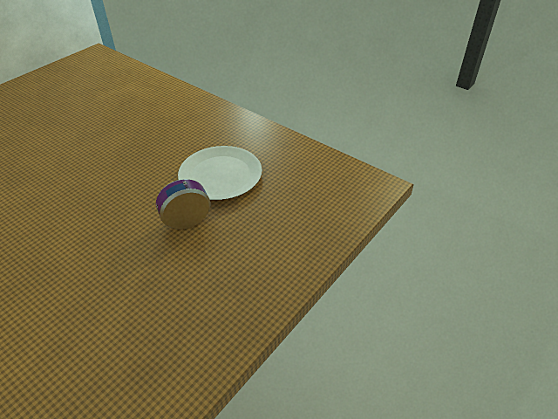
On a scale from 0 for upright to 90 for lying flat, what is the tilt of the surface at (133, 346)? around 90 deg
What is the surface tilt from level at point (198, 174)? around 0 deg
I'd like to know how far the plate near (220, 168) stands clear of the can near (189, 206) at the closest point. around 0.021 m
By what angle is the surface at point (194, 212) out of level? around 90 deg
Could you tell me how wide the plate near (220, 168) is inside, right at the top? around 0.151 m
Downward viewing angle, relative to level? around 44 deg
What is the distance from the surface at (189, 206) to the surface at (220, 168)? around 0.166 m
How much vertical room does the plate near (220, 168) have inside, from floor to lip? around 0.009 m
